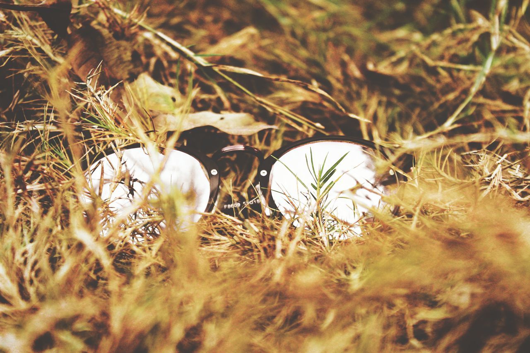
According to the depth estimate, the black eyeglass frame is 6.3 inches from the camera.
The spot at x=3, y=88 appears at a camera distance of 6.0 inches.
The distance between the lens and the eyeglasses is 6.3 inches.
